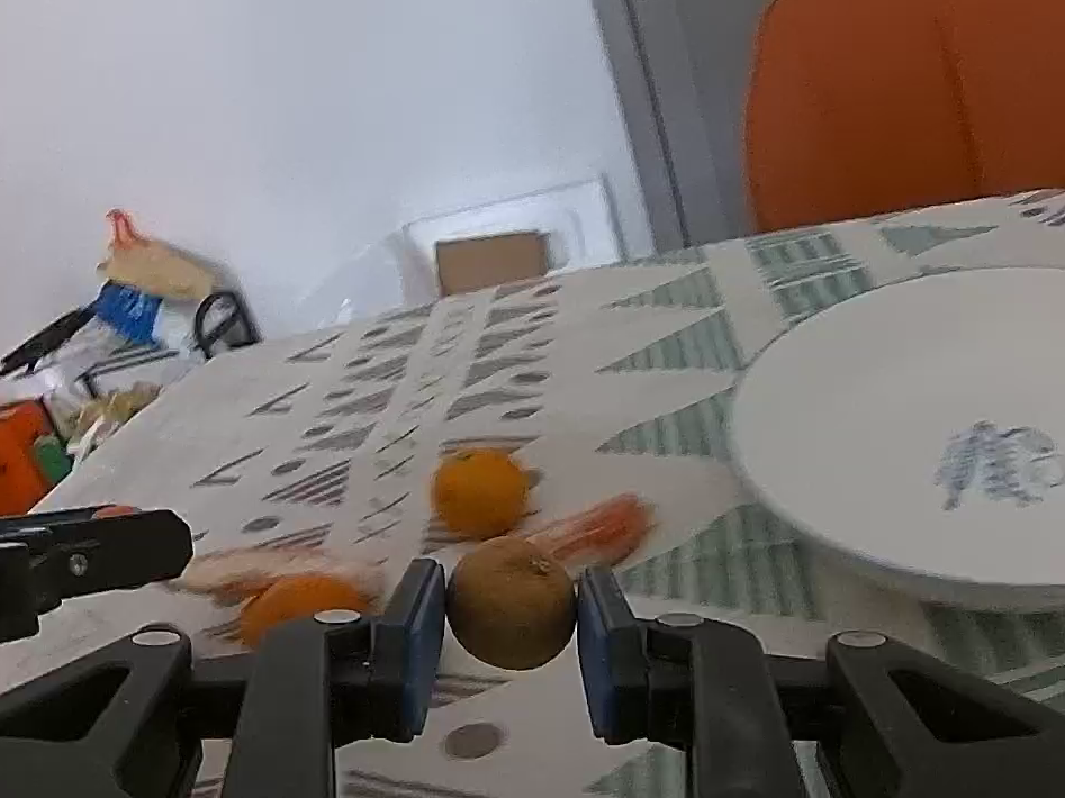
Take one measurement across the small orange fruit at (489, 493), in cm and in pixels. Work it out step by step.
True size ≈ 3.8 cm
Edge pixels: (432, 493), (529, 493)
Size in pixels = 529 - 432 = 97 px
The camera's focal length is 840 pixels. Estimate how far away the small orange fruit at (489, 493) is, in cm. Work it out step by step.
Depth = focal length × true size / size in pixels = 840 × 3.8 / 97 = 32.9 cm
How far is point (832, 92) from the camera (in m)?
0.703
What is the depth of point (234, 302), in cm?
195.6
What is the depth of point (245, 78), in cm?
175.1
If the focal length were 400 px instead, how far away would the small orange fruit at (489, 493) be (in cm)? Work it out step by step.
Depth = focal length × true size / size in pixels = 400 × 3.8 / 97 = 15.7 cm
